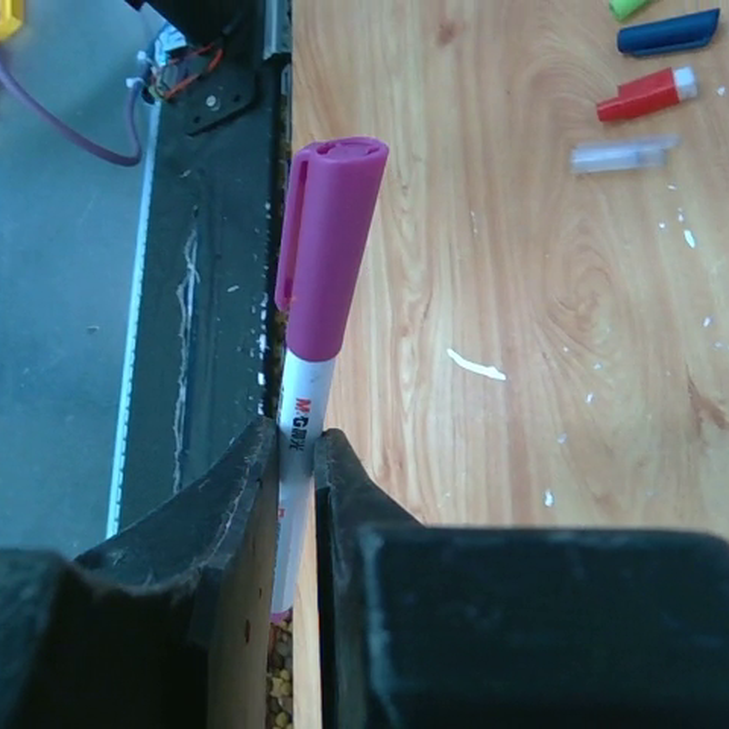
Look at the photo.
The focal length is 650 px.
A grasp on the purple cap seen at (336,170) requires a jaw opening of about 1.4 cm.
